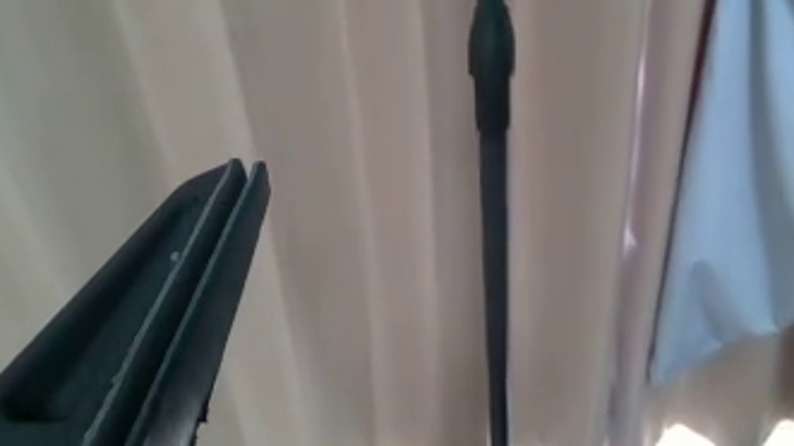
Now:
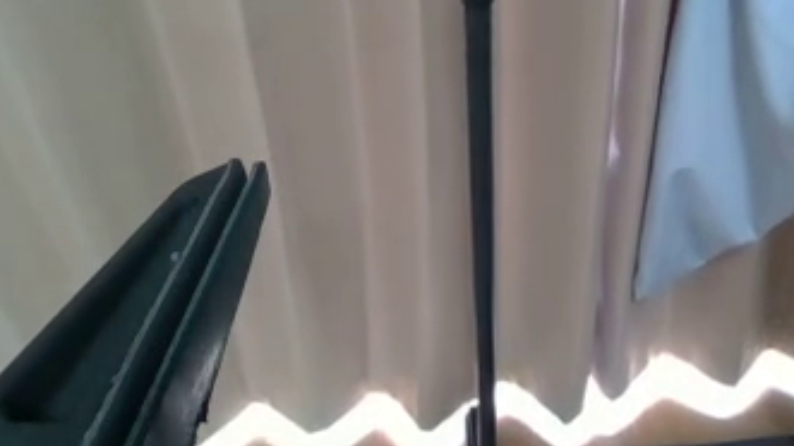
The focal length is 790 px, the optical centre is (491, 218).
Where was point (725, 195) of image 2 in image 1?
[746, 285]
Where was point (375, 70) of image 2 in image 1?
[384, 164]
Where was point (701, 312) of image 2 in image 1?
[718, 388]
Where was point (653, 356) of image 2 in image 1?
[668, 428]
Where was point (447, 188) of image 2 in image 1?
[457, 275]
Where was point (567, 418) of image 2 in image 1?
out of view
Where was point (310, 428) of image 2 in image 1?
out of view
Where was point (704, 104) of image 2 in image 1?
[725, 197]
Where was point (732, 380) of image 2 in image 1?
out of view
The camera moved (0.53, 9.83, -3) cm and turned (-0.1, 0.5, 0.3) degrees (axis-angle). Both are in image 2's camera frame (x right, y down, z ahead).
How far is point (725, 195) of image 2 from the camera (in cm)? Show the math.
In image 1: (746, 285)
Lens distortion: small
With the camera's turn undone = (746, 285) rotated by (0.1, -0.5, -0.3) degrees = (739, 282)
Disparity in y = 282 − 195 = 87 px
Pixels from centre = 282 − 218 = 64 px
Depth = (focal length × move down − pixels from centre × move ahead) ÷ disparity = (790 × 9.83 − 64 × (-3)) ÷ 87 = (7765.7 − (-192)) ÷ 87 = 7957.7 ÷ 87 = 91.5 cm
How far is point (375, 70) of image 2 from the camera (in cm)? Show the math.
In image 1: (384, 164)
Lens distortion: small
With the camera's turn undone = (384, 164) rotated by (0.1, -0.5, -0.3) degrees = (377, 163)
Disparity in y = 163 − 70 = 93 px
Pixels from centre = 163 − 218 = -55 px
Depth = (focal length × move down − pixels from centre × move ahead) ÷ disparity = (790 × 9.83 − (-55) × (-3)) ÷ 93 = (7765.7 − 165) ÷ 93 = 7600.7 ÷ 93 = 81.7 cm
